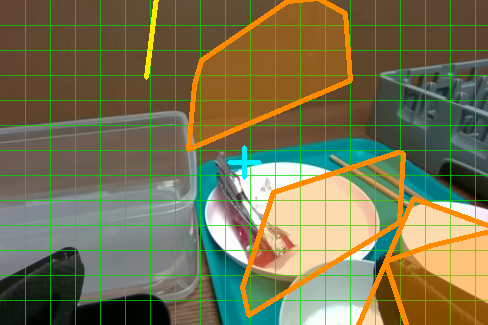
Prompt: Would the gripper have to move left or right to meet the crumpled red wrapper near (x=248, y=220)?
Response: right

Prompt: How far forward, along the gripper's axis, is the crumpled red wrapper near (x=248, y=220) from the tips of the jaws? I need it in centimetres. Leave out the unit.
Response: 17.4

